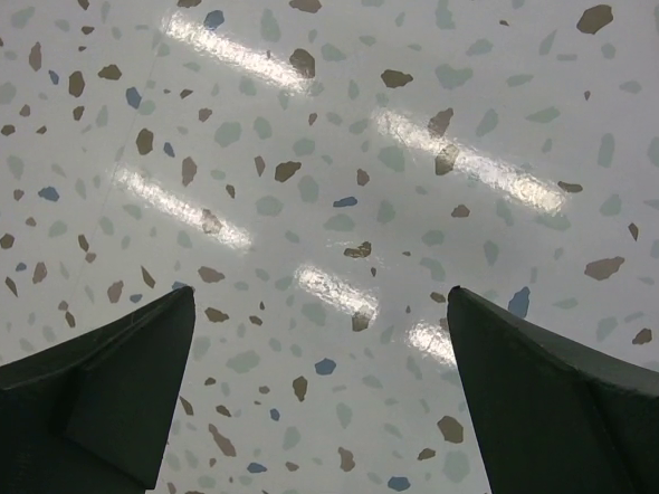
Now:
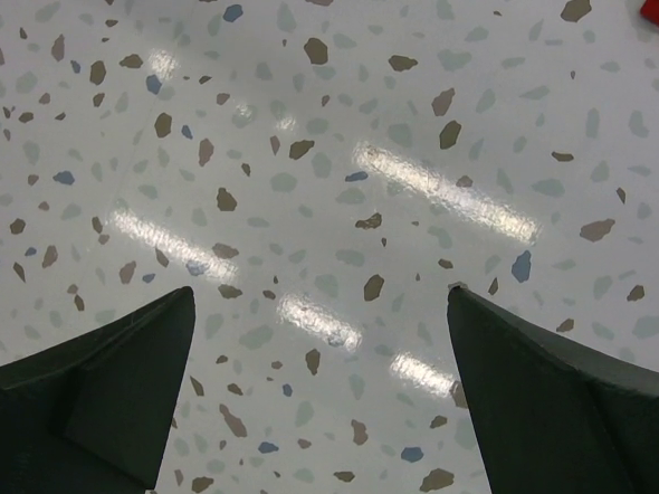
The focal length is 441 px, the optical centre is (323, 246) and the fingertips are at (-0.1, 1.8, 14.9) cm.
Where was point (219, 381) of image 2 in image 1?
[208, 402]
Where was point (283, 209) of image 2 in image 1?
[269, 234]
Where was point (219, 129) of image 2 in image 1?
[202, 147]
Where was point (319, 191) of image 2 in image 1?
[306, 216]
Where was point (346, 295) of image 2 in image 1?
[334, 324]
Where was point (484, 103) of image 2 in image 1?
[485, 125]
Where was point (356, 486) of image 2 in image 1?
out of view
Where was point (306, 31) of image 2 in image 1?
[292, 41]
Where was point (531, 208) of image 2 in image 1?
[532, 242]
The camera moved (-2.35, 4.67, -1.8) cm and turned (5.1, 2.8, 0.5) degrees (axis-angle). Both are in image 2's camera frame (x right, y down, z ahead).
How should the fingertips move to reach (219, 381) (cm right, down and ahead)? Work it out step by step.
Match in image 1: (208, 402)
Lens distortion: small
With the camera's turn undone = (208, 402) rotated by (-5.1, -2.8, -0.5) degrees = (182, 452)
Disparity in y = 452 - 381 = 71 px
Pixels from centre = 452 - 246 = 206 px
Depth = (focal length * move down - pixels from centre * move ahead) / disparity = (441 * 4.67 - 206 * (-1.8)) / 71 = (2059.47 - (-370.8)) / 71 = 2430.27 / 71 = 34.2 cm
Right of the camera ≈ -8.2 cm
Down from the camera ≈ 10.6 cm
From the fingertips = (right, down, depth) - fingertips = (-8.2, 10.6, 34.2) - (-0.1, 1.8, 14.9) = (-8.1, 8.8, 19.3) cm
Between the fingers? no
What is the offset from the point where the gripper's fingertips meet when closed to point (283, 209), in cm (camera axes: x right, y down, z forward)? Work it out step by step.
Match in image 1: (269, 234)
Lens distortion: small
With the camera's turn undone = (269, 234) rotated by (-5.1, -2.8, -0.5) degrees = (247, 274)
Disparity in y = 274 - 209 = 65 px
Pixels from centre = 274 - 246 = 28 px
Depth = (focal length * move down - pixels from centre * move ahead) / disparity = (441 * 4.67 - 28 * (-1.8)) / 65 = (2059.47 - (-50.4)) / 65 = 2109.87 / 65 = 32.5 cm
Right of the camera = (x - centre x) * depth / focal length = (283 - 323) * 32.5 / 441 = -2.9 cm
Down from the camera = (y - centre y) * depth / focal length = (209 - 246) * 32.5 / 441 = -2.7 cm
From the fingertips = (right, down, depth) - fingertips = (-2.9, -2.7, 32.5) - (-0.1, 1.8, 14.9) = (-2.8, -4.5, 17.6) cm
Between the fingers? no
